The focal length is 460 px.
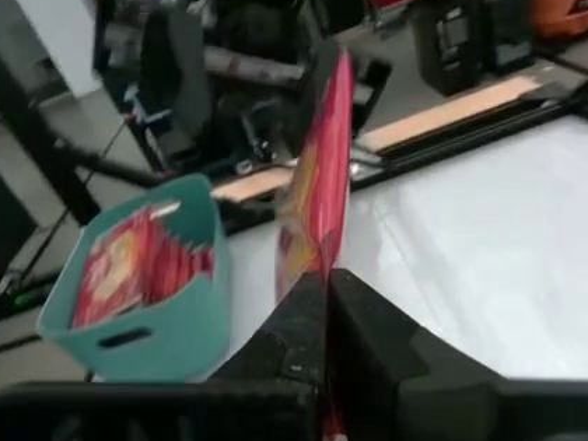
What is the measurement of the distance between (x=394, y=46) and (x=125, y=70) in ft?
12.691

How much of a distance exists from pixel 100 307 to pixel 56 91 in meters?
4.654

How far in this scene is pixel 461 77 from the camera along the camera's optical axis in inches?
107.69

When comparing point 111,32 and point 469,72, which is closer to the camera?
point 111,32

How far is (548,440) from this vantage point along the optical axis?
0.121ft

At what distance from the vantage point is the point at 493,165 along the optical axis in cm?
62.4

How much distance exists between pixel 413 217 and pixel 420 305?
153mm

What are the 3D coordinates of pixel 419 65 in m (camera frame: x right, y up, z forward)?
(0.819, 1.022, 2.979)

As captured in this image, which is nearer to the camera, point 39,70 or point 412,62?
point 412,62

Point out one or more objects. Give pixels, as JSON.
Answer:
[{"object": "bag", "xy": [315, 179]}]

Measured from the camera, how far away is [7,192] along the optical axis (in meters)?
2.911

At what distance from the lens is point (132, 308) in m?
0.464

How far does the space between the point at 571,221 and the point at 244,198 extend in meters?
0.475

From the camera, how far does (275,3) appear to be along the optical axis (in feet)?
0.898

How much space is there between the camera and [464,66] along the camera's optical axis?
270.4cm

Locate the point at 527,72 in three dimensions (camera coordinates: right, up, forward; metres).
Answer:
(1.358, 0.868, 2.665)

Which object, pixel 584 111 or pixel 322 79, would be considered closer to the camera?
pixel 322 79

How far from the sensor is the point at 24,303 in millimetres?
743
